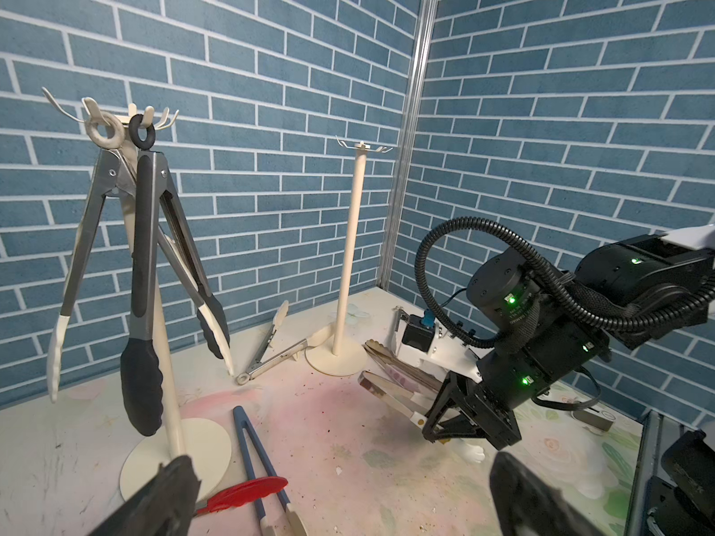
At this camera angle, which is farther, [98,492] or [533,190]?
[533,190]

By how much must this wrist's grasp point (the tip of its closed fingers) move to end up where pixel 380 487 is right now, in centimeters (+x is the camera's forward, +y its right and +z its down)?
(31.8, 3.6, 23.5)

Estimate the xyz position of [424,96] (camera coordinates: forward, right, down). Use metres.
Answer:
(0.901, 0.187, -0.456)

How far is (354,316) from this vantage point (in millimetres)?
801

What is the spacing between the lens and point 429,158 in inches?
36.27

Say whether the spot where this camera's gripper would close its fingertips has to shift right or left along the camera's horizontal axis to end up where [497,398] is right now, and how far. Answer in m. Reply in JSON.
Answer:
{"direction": "right", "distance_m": 0.150}

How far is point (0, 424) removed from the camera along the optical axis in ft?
1.299

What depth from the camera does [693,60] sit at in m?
0.562

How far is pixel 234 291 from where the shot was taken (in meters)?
0.708

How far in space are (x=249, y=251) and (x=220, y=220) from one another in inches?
3.85

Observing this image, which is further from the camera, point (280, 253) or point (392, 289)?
point (392, 289)

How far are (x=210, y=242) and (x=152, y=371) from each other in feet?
1.370

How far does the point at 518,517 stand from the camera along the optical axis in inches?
2.96

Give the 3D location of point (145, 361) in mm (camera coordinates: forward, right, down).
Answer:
(251, -189, 77)

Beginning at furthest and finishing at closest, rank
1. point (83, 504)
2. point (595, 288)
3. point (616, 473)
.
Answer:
point (616, 473), point (83, 504), point (595, 288)

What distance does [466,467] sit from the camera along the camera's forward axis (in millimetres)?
458

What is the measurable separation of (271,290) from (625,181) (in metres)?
0.807

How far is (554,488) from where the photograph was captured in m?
0.453

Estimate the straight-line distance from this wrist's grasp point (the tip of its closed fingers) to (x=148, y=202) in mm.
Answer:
242

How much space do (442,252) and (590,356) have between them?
68.3cm

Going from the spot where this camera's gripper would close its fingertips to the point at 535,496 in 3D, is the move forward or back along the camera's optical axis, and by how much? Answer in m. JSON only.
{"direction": "back", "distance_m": 0.021}

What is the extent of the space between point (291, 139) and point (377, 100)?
0.948 feet

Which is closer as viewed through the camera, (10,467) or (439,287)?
(10,467)

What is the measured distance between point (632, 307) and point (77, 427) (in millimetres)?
692

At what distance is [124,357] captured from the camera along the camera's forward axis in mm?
249

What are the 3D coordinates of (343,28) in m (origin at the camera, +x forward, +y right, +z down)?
(0.695, -0.035, -0.494)

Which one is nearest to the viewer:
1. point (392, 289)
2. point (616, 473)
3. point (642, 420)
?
point (616, 473)
